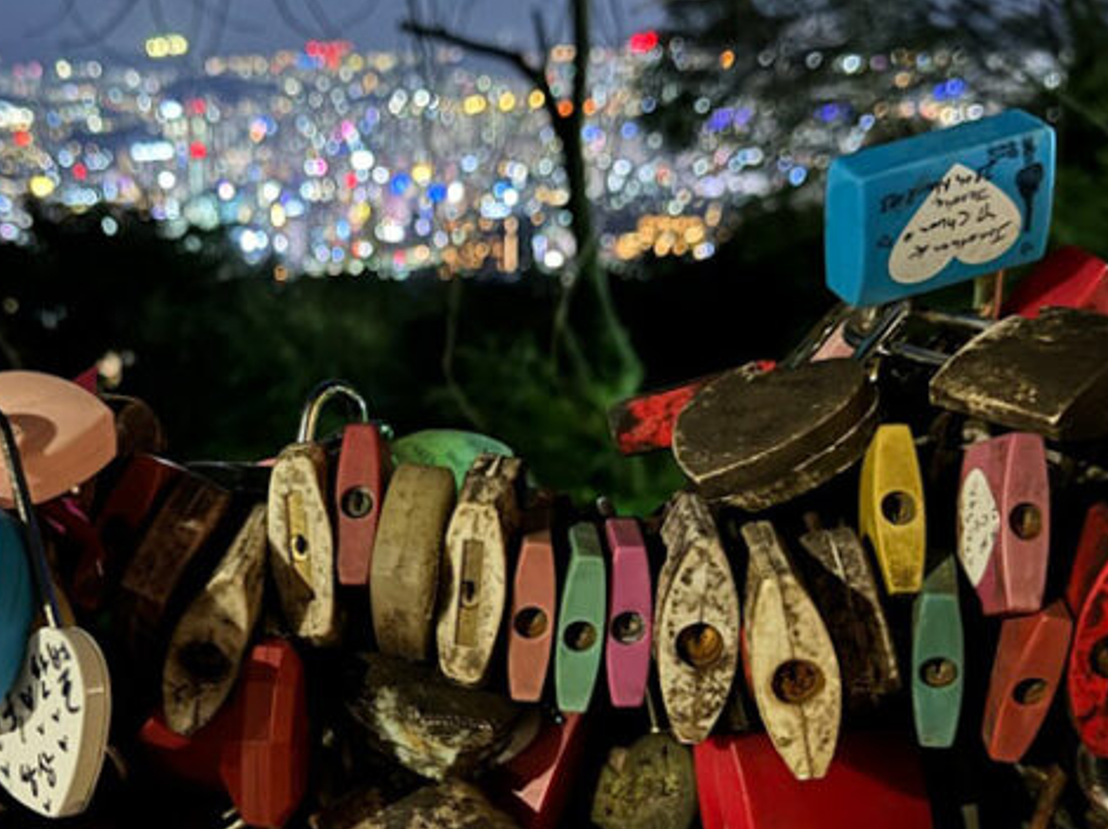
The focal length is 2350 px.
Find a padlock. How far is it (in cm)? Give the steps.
Location: (45, 679)
Edges: (3, 418), (60, 813)
Size in the image = sqrt((60 - 3)^2 + (813 - 418)^2) = 399 px
Physical size: about 7.2 cm
Depth = focal length * physical size / size in the image = 2350 * 7.2 / 399 = 42.4 cm
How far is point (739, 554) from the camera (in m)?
0.438
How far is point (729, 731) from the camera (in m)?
0.442
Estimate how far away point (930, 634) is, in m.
0.430
